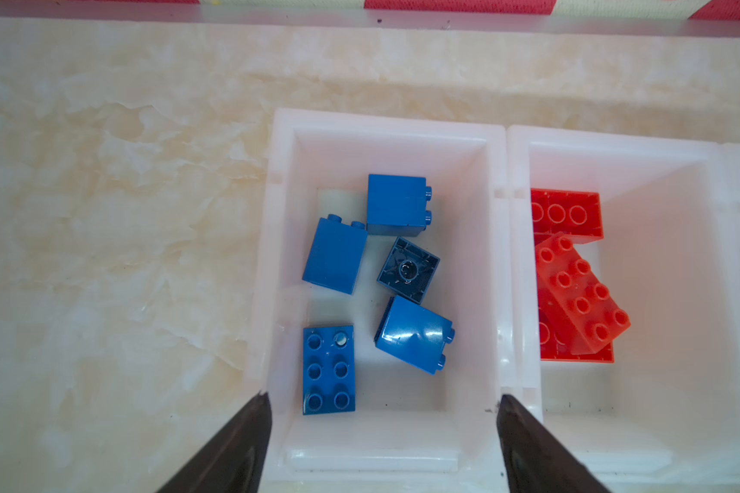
I'm curious how wide the blue lego at pixel (x=336, y=252) is.
A) 0.03 m
B) 0.02 m
Answer: A)
Give me the width of the blue brick at pixel (x=327, y=342), please. A rough figure will do.
Answer: 0.03 m.
How far apart, point to point, are the blue brick at pixel (x=327, y=342) and the blue lego at pixel (x=336, y=252)?
A) 0.03 m
B) 0.05 m
C) 0.01 m
D) 0.02 m
Answer: B)
